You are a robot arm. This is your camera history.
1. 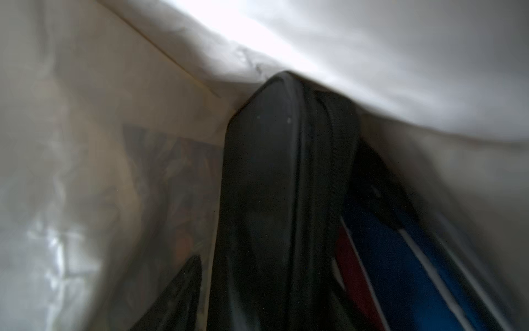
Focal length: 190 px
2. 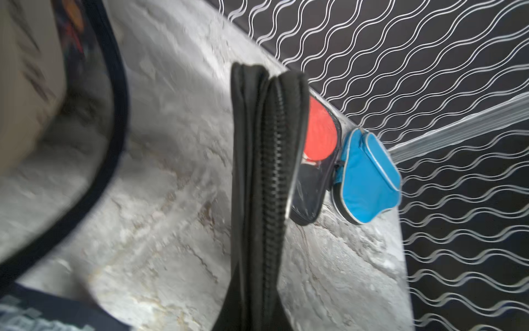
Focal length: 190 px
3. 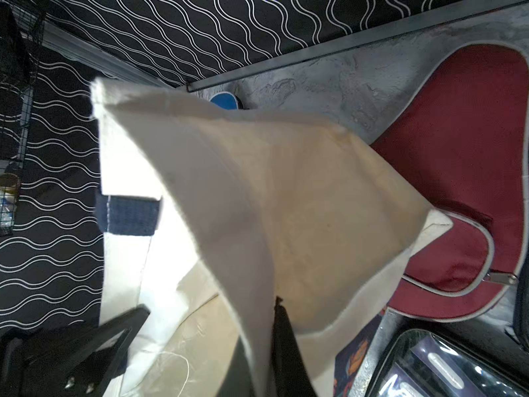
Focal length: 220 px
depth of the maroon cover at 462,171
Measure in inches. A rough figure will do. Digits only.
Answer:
9
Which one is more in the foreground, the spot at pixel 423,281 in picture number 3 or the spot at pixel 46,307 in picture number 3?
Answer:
spot at pixel 423,281 in picture number 3
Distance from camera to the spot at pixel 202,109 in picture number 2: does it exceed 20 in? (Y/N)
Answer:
N
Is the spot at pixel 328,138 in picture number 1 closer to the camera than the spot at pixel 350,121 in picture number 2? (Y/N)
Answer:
Y
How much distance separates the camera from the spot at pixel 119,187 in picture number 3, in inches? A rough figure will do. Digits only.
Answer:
6
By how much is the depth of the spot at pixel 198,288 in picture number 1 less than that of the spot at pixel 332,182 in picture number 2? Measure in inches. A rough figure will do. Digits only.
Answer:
13
